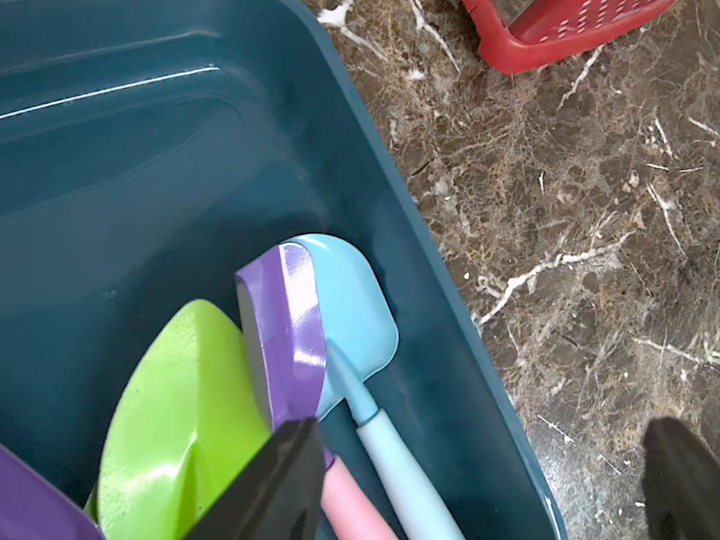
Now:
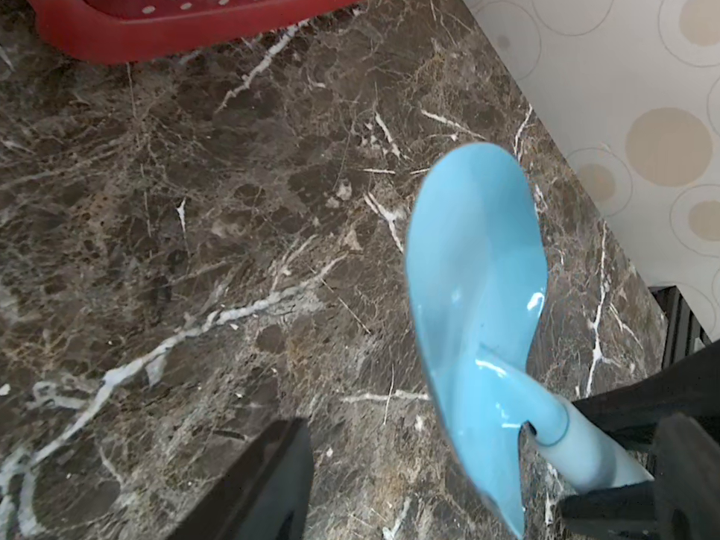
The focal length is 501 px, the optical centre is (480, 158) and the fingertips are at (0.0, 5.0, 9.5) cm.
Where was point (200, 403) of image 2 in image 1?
[554, 314]
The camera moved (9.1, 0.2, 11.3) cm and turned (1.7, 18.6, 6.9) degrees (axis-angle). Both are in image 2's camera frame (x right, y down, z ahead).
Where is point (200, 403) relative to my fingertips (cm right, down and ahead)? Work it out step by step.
Match in image 1: (554, 314)
Lens distortion: small
With the camera's turn undone = (554, 314) rotated by (-1.7, -18.6, -6.9) degrees = (410, 330)
Parallax in x = 410 − 200 = 210 px
Pixels from centre = 410 − 480 = -70 px
Depth = (focal length × move right − pixels from centre × move ahead) / parallax = (501 × 9.1 − (-70) × 11.3) / 210 = (4559.1 − (-791)) / 210 = 5350.1 / 210 = 25.5 cm
Right of the camera ≈ -14.3 cm
Down from the camera ≈ 11.7 cm
Offset = (right, down, depth) − fingertips = (-14.3, 11.7, 25.5) − (0.0, 5.0, 9.5) = (-14.3, 6.7, 16.0) cm
If I closed now, would that point be between the fingertips? no
